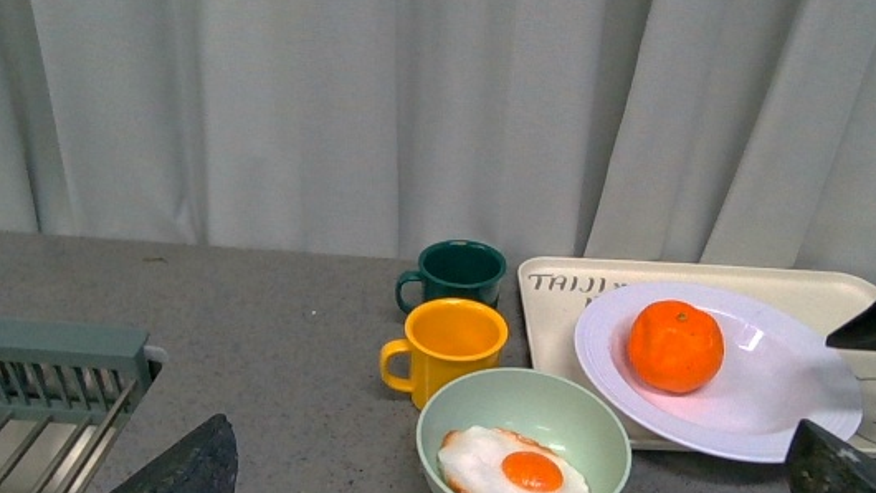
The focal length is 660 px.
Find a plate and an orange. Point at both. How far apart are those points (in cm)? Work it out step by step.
Plate: pixel (779, 376), depth ≈ 56.6 cm
Orange: pixel (675, 346), depth ≈ 51.2 cm
Gap in the image plane ≈ 11.3 cm
Depth gap = 56.6 - 51.2 = 5.4 cm
Straight-line distance = √(gap in the image plane² + depth gap²) = √(11.3² + 5.4²) = 12.5 cm
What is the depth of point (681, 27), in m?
0.556
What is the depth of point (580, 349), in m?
0.535
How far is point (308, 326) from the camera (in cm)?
60.3
